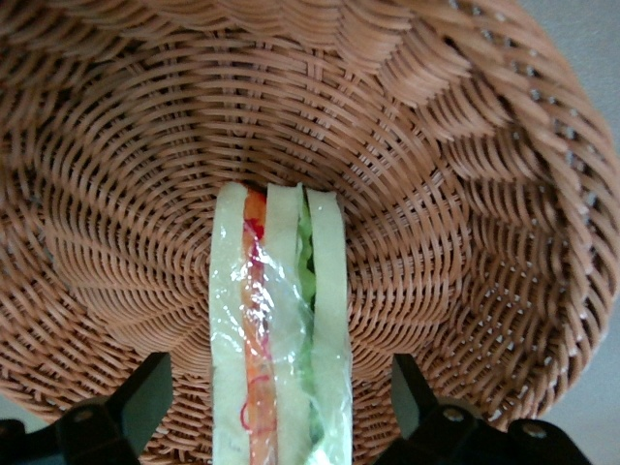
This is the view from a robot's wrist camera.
Let me know if the basket near 465,194 or the sandwich near 281,359 is nearer to the fingertips.
=> sandwich
